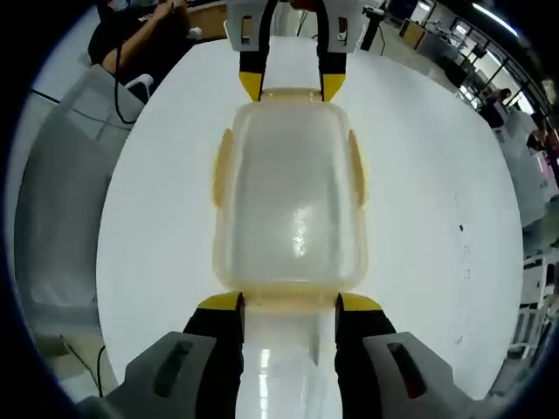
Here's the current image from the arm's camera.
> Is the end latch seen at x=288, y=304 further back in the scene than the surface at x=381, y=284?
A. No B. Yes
A. No
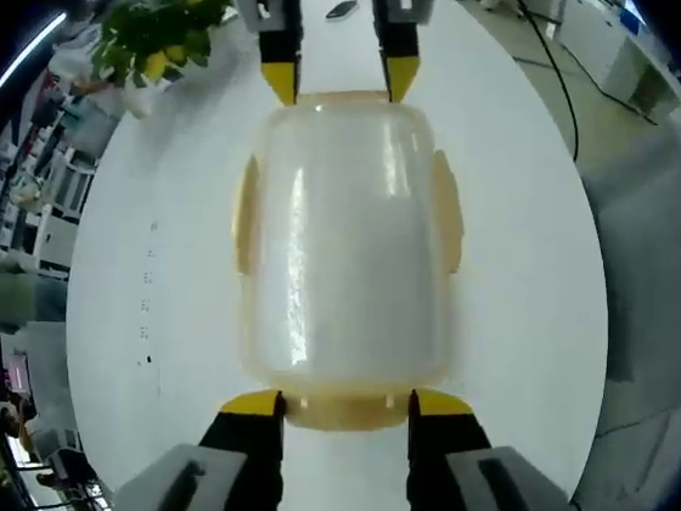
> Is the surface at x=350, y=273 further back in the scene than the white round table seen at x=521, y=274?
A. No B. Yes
A. No
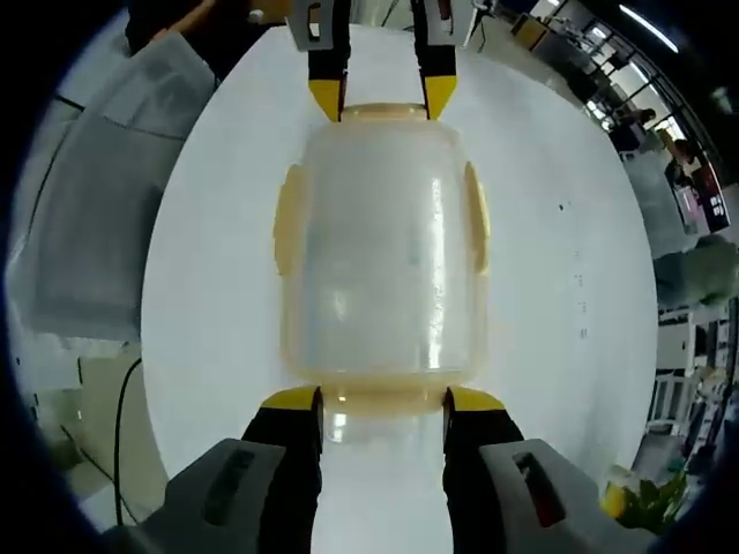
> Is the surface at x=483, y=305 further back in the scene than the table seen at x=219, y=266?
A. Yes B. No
A. Yes
